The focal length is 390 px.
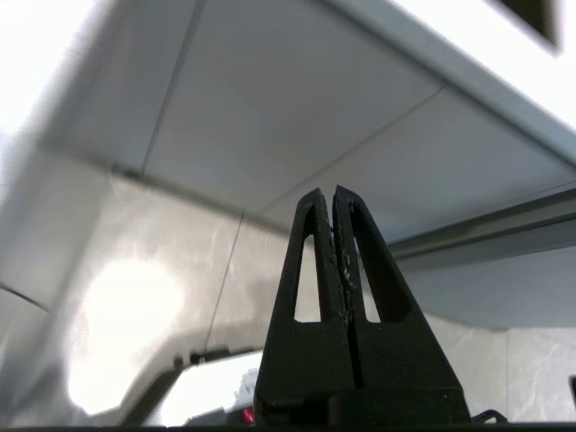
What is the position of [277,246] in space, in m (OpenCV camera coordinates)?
(-0.033, 0.094, 1.210)

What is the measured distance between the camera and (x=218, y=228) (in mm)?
1151

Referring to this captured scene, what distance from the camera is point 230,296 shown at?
112.8 cm

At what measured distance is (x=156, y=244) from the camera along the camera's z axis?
3.539 feet

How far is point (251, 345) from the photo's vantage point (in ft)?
3.68

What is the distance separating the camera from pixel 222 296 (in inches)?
44.08

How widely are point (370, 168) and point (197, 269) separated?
60.8 cm

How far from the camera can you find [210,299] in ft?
3.63

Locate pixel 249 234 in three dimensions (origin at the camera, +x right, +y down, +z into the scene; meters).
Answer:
(-0.117, 0.058, 1.181)

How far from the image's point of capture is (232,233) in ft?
3.81

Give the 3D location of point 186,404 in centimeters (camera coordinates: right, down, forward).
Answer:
(-20.2, 37.5, 77.0)

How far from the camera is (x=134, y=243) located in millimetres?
1059

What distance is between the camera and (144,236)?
3.518 feet
